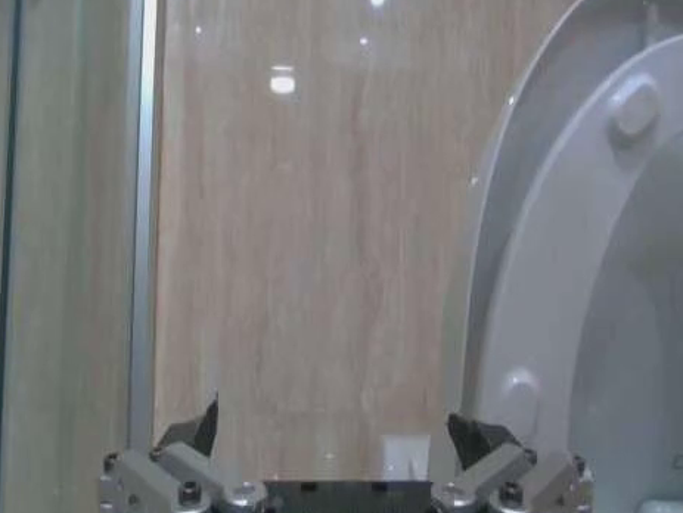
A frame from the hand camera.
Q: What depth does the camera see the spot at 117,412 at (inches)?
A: 26 inches.
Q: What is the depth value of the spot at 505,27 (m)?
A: 0.88 meters.
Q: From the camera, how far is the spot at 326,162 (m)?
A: 0.81 meters.
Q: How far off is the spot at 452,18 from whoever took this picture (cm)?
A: 87 centimeters.
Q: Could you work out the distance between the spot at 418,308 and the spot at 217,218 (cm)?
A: 34 centimeters.
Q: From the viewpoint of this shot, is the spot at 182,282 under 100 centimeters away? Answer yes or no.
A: Yes.
